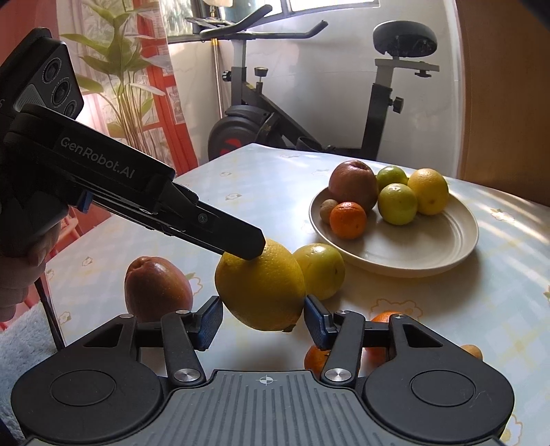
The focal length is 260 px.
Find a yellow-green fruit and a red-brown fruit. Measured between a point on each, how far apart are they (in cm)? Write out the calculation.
Yellow-green fruit: pixel (321, 269), depth ≈ 18.7 cm
Red-brown fruit: pixel (156, 288), depth ≈ 18.1 cm
Offset across the image ≈ 12.5 cm
Depth offset = 18.7 - 18.1 = 0.6 cm
Total distance = √(offset across the image² + depth offset²) = √(12.5² + 0.6²) = 12.5 cm
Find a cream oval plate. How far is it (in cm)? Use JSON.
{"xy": [429, 247], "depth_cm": 22.5}
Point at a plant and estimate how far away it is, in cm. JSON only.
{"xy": [113, 68], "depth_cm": 55.6}
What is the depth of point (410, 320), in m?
0.082
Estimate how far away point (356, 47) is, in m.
0.782
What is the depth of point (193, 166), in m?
0.909
